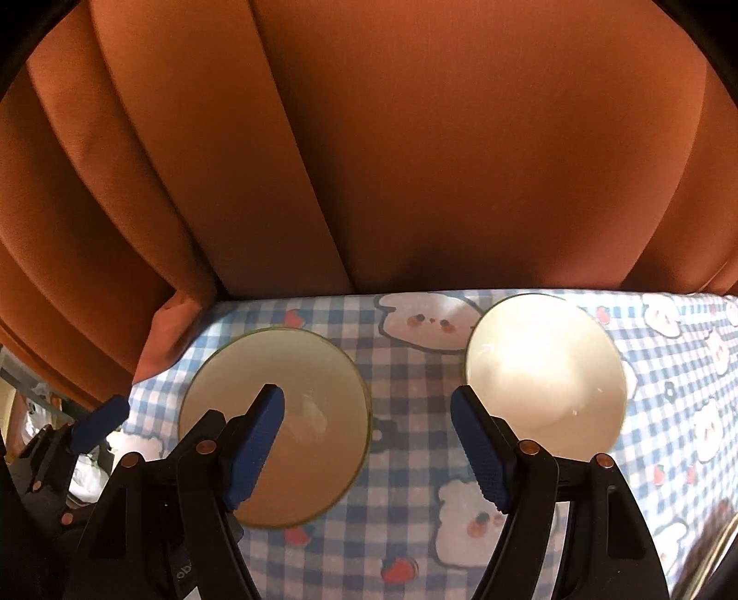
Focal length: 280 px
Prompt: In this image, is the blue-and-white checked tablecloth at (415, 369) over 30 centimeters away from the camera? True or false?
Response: false

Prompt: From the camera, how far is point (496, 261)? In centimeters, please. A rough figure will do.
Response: approximately 25 centimeters

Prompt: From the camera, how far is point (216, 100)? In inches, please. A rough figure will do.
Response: approximately 4 inches

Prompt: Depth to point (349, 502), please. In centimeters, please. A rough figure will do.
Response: approximately 18 centimeters

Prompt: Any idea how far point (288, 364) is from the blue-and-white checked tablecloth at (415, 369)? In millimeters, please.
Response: approximately 108 millimeters

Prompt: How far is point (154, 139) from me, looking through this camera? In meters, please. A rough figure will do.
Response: approximately 0.11 meters

